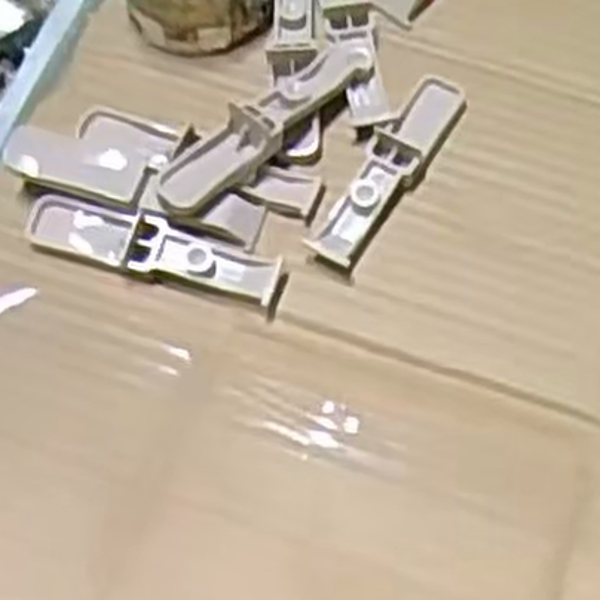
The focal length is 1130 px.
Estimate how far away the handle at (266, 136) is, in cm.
44.8
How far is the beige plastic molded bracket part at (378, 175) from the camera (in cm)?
45.1
